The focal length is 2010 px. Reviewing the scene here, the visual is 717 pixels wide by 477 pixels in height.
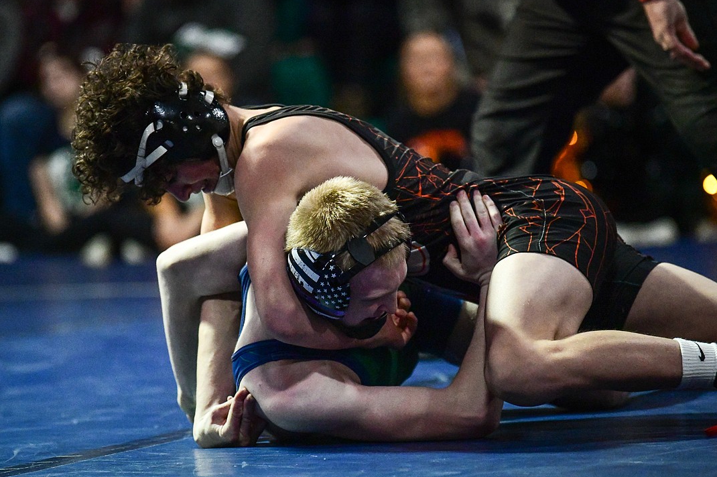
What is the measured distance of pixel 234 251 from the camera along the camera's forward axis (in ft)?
17.9

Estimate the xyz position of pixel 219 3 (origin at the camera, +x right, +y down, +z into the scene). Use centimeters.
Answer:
(-109, -184, 1573)

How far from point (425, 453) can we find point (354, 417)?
31 centimetres

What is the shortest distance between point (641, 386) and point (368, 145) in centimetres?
109

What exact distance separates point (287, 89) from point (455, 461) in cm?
1170

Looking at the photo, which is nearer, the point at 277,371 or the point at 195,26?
the point at 277,371

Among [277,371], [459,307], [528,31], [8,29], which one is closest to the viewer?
[277,371]

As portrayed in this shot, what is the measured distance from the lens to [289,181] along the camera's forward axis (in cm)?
495

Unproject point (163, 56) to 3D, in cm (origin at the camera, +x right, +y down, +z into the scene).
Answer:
(-52, -49, 537)

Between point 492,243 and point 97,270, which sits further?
point 97,270

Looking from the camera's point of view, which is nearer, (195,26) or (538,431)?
(538,431)

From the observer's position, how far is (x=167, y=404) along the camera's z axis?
6225mm

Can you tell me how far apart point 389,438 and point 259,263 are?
0.53 meters

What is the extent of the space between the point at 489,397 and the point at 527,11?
2.42m

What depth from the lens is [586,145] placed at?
1383 centimetres

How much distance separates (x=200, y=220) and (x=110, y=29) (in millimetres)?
3648

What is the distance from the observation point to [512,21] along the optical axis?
23.6ft

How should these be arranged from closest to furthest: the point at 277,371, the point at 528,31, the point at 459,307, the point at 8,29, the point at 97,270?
1. the point at 277,371
2. the point at 459,307
3. the point at 528,31
4. the point at 97,270
5. the point at 8,29

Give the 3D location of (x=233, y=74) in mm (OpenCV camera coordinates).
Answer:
(-935, -1226, 15056)

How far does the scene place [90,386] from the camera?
687cm

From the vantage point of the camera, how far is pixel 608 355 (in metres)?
4.69

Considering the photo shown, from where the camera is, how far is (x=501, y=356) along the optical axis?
15.7 ft

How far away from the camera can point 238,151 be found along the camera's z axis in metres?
5.33
